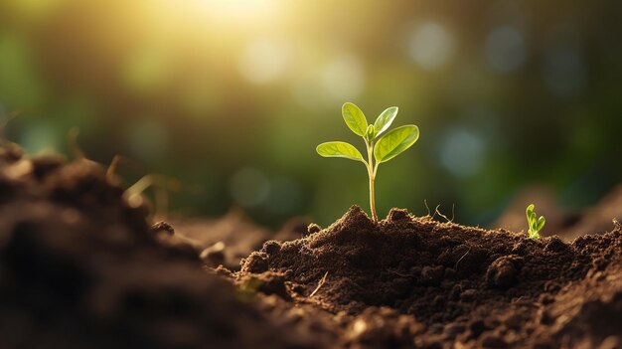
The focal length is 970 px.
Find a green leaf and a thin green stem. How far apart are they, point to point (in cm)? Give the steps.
Green leaf: at (339, 150), depth ≈ 51.2 cm
Thin green stem: at (372, 179), depth ≈ 51.0 cm
Difference in the image plane ≈ 2.3 cm
Depth difference = 51.2 - 51.0 = 0.2 cm
Total distance = √(difference in the image plane² + depth difference²) = √(2.3² + 0.2²) = 2.3 cm
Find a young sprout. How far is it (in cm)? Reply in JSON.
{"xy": [372, 142], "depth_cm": 51.4}
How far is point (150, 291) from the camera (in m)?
0.361
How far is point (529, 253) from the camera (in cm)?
49.2
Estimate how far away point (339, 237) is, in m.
0.509
